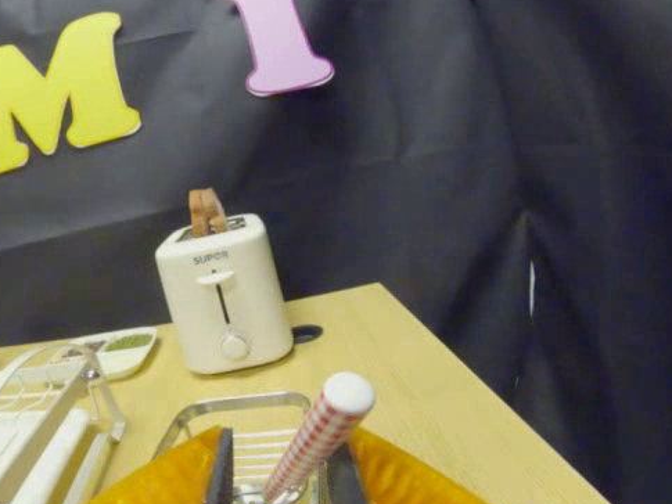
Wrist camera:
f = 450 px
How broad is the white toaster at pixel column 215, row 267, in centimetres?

11.7 centimetres

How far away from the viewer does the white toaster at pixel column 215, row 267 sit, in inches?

17.3 inches

